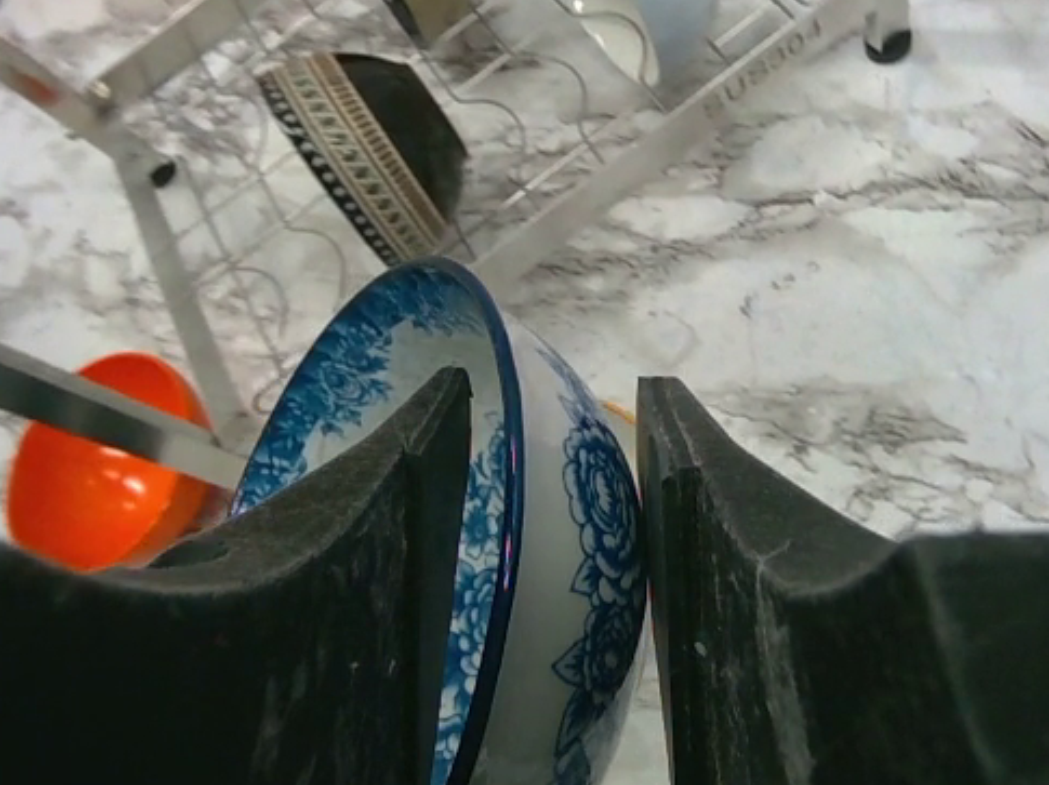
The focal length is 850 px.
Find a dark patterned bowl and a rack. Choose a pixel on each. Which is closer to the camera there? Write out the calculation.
Dark patterned bowl: pixel (362, 120), depth ≈ 35.3 cm
Rack: pixel (559, 156), depth ≈ 47.3 cm
Compare the depths: 35.3 < 47.3
Answer: dark patterned bowl
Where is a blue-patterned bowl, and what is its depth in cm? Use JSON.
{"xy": [550, 600], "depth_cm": 11.4}
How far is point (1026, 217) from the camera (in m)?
0.378
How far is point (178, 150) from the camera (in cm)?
57.6
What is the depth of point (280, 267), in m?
0.505
